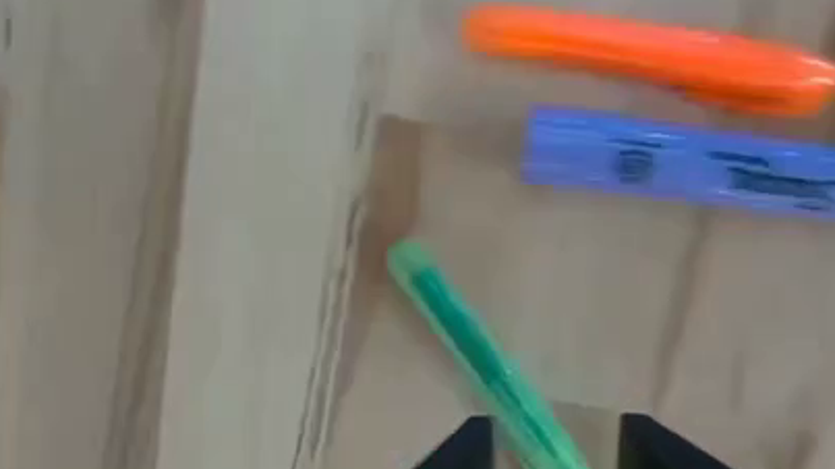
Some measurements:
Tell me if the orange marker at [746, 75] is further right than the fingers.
Yep
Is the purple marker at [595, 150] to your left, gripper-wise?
Nope
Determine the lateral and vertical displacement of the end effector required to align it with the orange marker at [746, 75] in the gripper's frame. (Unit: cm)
4.7 centimeters to the right and 5.6 centimeters up
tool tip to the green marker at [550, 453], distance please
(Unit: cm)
~7.1 centimeters
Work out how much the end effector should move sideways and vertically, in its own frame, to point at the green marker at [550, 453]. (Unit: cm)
0.3 centimeters to the right and 3.8 centimeters down
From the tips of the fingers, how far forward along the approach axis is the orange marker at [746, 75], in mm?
~70 millimeters
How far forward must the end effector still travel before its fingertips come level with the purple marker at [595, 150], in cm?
~6.2 centimeters
